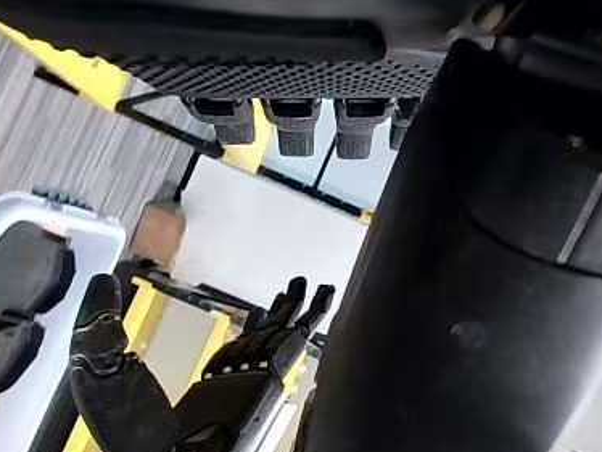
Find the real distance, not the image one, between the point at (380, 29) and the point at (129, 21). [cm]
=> about 3.2 centimeters
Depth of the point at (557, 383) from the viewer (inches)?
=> about 2.6 inches
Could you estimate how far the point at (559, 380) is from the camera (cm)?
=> about 6.7 centimeters
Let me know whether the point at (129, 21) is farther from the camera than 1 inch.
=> yep
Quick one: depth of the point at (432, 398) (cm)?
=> about 7.3 centimeters
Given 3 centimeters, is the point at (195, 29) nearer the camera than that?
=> nope
